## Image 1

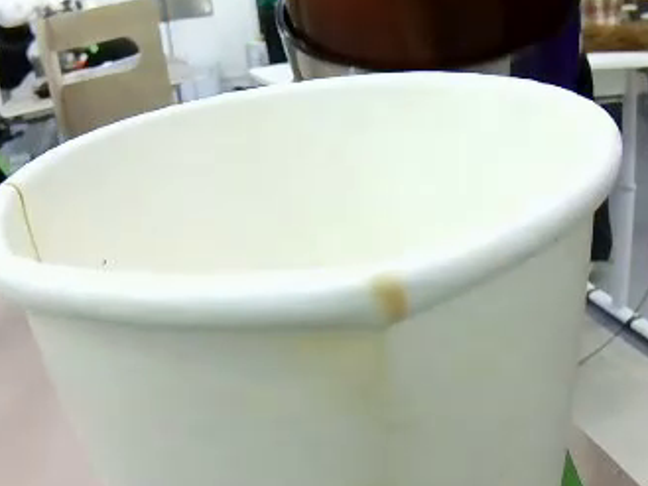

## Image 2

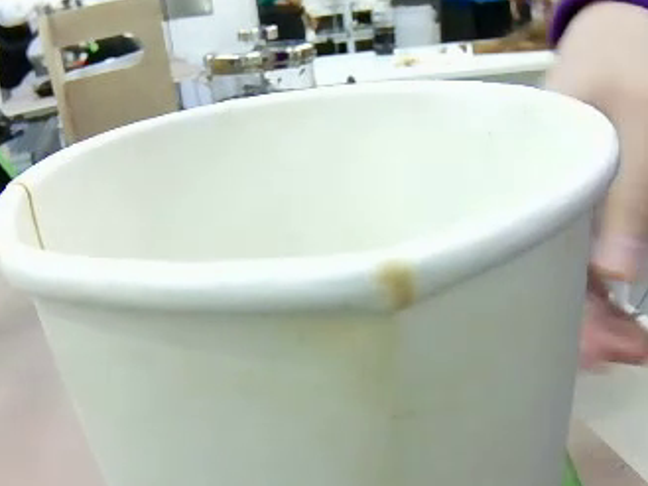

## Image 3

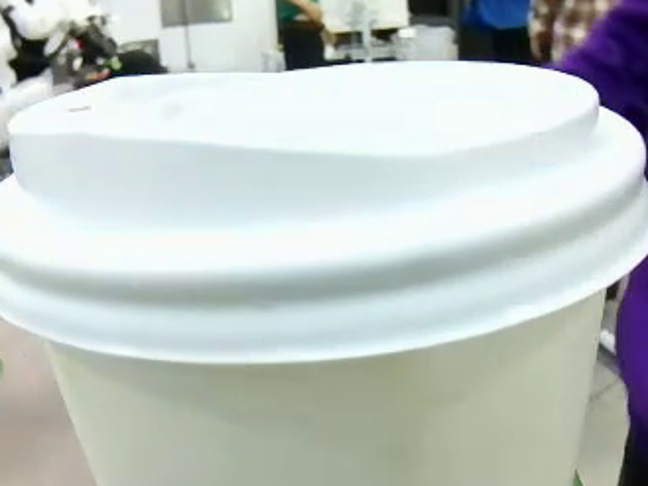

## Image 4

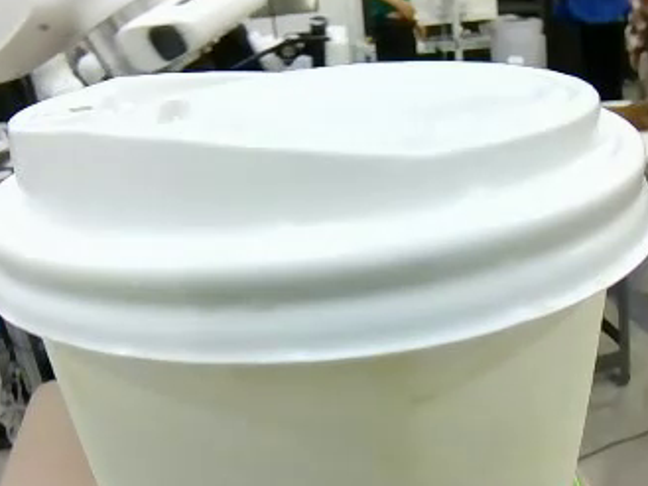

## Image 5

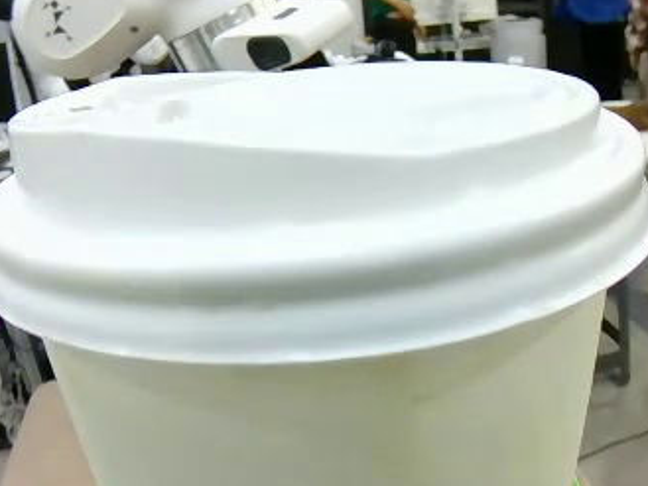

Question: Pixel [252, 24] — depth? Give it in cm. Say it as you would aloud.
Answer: forty-six centimetres

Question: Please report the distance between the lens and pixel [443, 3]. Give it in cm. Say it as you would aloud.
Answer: four hundred seventy-six centimetres

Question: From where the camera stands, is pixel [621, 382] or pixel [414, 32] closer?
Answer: pixel [621, 382]

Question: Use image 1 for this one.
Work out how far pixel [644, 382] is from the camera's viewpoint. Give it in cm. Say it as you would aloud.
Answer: one hundred eighty-seven centimetres

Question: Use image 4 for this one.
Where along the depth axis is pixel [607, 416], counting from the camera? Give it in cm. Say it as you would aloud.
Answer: two hundred nine centimetres

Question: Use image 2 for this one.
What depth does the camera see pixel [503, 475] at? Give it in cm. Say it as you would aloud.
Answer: eight centimetres

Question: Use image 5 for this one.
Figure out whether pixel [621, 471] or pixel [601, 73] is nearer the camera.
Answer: pixel [621, 471]

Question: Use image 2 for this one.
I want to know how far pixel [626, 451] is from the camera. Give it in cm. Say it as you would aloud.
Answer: one hundred fifty-nine centimetres

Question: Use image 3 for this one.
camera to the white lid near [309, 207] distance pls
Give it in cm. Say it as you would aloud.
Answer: six centimetres

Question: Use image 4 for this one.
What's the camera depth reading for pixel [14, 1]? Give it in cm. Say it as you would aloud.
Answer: forty centimetres

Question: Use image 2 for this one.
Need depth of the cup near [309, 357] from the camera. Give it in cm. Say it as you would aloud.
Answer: six centimetres

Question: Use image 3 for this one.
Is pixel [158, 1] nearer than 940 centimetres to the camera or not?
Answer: yes

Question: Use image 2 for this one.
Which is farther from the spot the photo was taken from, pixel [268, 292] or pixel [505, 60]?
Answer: pixel [505, 60]

